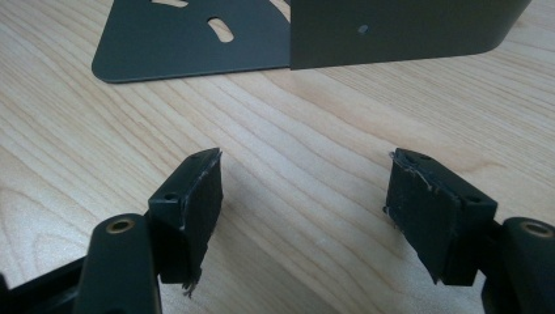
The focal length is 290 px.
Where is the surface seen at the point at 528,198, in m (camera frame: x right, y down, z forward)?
(0.093, 0.015, 0.105)

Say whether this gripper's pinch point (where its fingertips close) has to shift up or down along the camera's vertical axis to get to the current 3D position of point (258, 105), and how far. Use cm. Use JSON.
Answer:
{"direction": "up", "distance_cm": 3.0}

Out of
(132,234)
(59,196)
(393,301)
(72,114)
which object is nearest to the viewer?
(132,234)

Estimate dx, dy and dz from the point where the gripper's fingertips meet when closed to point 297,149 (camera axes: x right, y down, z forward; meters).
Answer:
(0.000, -0.009, 0.007)

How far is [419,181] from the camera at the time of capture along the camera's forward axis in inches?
2.80

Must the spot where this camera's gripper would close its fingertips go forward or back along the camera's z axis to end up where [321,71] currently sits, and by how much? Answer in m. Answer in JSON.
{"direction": "forward", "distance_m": 0.029}

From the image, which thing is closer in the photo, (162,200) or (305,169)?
(162,200)

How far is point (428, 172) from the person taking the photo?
0.070 m

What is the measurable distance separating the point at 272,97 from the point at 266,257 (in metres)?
0.072

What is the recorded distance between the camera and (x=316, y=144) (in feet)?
0.394

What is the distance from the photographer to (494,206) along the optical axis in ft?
0.182

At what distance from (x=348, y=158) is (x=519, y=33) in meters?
0.124

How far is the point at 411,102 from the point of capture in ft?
0.425

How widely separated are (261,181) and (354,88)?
6.4 centimetres

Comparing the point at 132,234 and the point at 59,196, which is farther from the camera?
the point at 59,196

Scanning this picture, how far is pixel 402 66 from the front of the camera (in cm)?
14.1

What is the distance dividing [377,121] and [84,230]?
0.410 ft

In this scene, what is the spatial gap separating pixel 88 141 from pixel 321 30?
0.372ft

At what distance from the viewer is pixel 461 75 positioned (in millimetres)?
137

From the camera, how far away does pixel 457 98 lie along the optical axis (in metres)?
0.130

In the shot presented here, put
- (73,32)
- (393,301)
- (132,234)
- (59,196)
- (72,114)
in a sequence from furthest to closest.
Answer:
(73,32)
(72,114)
(59,196)
(393,301)
(132,234)

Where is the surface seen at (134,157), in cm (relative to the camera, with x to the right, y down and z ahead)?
(-6.0, 0.0, 12.0)

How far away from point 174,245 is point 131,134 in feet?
0.257

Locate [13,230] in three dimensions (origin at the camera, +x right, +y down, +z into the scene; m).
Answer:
(-0.098, 0.028, 0.105)

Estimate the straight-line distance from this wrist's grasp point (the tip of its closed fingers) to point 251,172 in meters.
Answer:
0.019

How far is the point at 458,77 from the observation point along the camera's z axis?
136 mm
